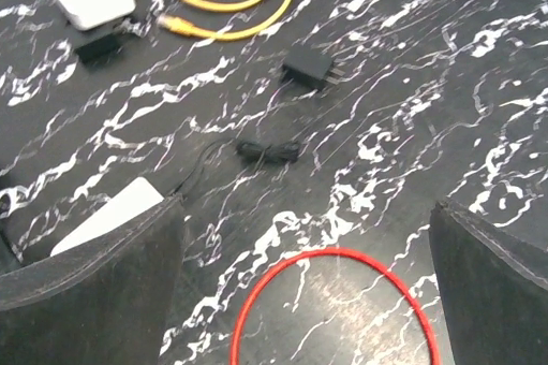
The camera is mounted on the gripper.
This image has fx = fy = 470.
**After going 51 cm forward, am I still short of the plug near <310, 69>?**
No

